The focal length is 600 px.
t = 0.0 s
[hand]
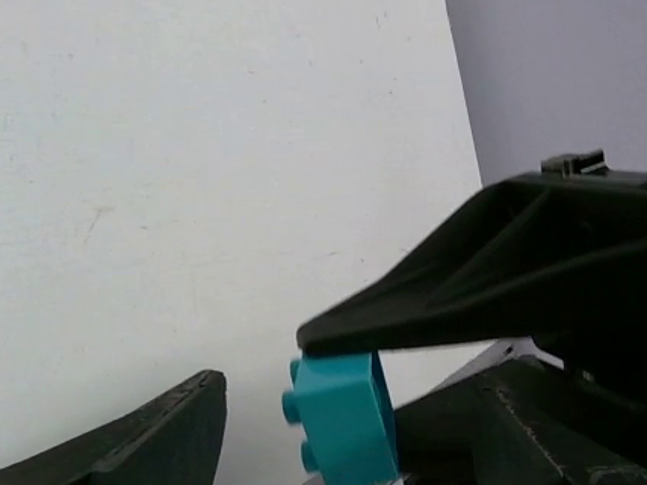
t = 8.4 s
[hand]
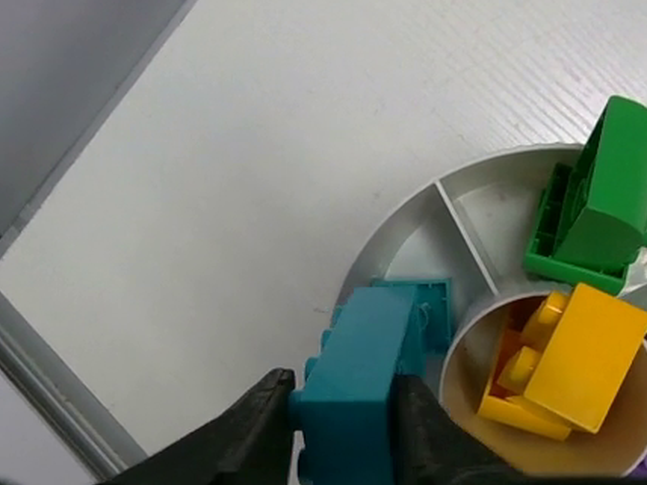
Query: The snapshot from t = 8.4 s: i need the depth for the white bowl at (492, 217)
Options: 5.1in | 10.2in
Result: 10.2in
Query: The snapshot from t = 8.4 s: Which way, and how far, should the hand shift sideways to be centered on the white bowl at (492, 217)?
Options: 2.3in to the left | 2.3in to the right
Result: 2.3in to the right
